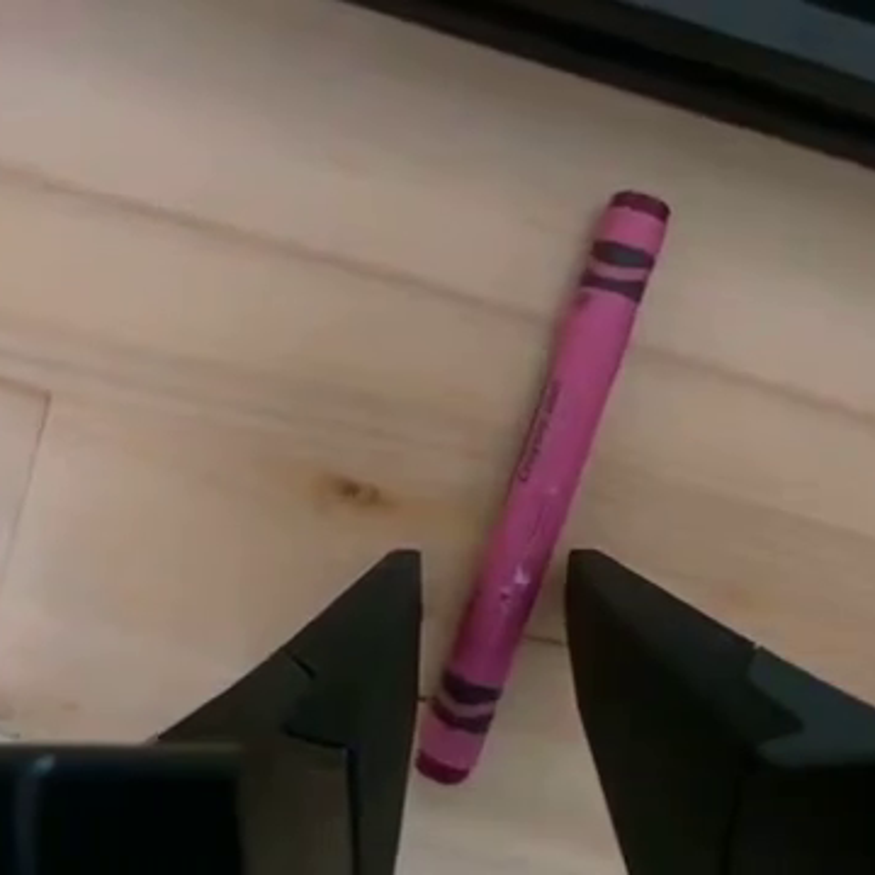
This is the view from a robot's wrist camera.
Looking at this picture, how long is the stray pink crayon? 0.083 m
